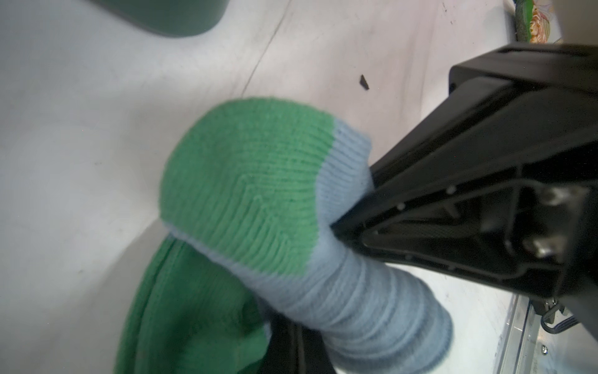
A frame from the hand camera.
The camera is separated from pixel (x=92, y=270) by 2.7 inches.
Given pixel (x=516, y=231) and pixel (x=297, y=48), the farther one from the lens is pixel (x=297, y=48).
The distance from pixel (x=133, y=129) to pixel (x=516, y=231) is 5.4 inches.
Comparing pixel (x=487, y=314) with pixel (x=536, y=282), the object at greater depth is pixel (x=487, y=314).
